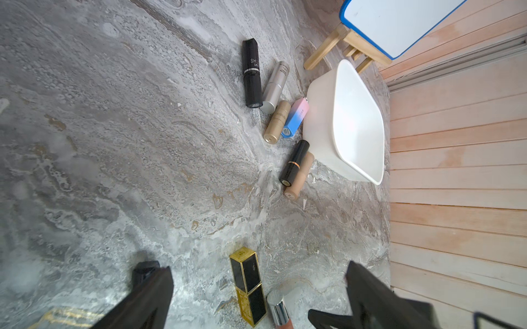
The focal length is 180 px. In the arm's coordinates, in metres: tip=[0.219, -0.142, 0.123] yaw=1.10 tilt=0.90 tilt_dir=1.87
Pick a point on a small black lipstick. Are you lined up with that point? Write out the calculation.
Small black lipstick: pixel (249, 45)
Spot straight below the gripper: (181, 235)
Offset right in the picture ≈ 0.066 m
Offset up in the picture ≈ 0.205 m
Picture right, in the arm's axes = (cos(yaw), sin(yaw)) = (cos(1.10), sin(1.10)) = (0.454, 0.891)
Picture up, in the arm's axes = (-sin(yaw), cos(yaw)) = (-0.891, 0.454)
Move = offset right × picture right + offset up × picture up = 0.066 × (0.454, 0.891) + 0.205 × (-0.891, 0.454) = (-0.153, 0.152) m
Goal = tip + move = (0.219, -0.142) + (-0.153, 0.152) = (0.066, 0.010) m
Length of the move = √((-0.153)² + 0.152²) = 0.216 m
Lined up (within 0.02 m)? 0.216 ≥ 0.02, so no
